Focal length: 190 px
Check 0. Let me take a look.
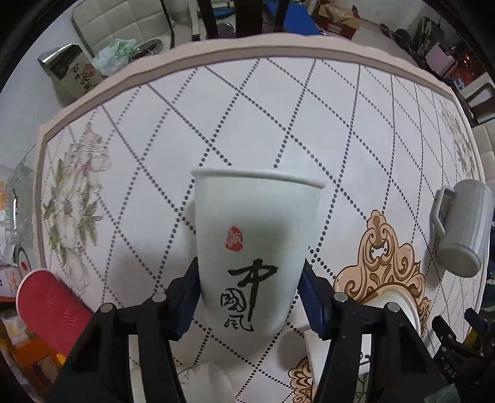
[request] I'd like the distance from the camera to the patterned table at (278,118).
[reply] 157 mm from the camera.
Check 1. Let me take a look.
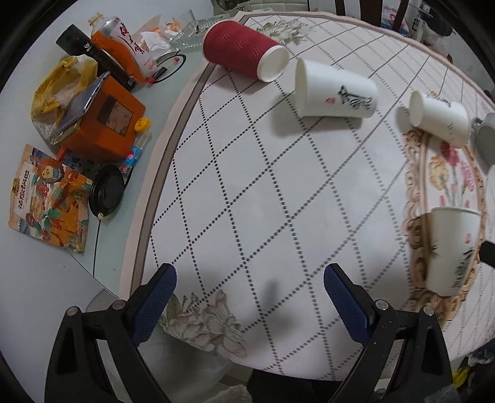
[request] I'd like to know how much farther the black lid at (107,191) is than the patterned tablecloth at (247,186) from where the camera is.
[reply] The gap is 55 mm.
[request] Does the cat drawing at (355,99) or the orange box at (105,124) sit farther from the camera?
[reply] It would be the orange box.
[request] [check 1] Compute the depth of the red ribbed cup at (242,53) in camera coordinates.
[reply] 185 mm from the camera.
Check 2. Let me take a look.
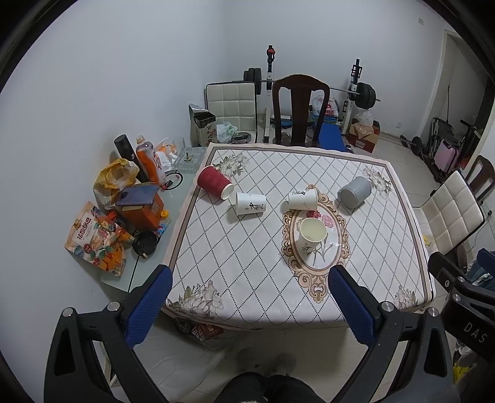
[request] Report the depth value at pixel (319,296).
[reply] Depth: 443 mm.
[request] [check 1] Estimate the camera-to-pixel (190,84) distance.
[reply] That's 268 mm.
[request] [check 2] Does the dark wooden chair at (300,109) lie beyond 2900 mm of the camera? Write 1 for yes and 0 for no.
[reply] 0
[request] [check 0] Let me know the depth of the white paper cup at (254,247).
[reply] About 78 mm from the camera.
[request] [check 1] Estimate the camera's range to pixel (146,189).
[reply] The camera is 246 mm from pixel (146,189).
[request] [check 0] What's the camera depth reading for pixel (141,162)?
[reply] About 152 mm from the camera.
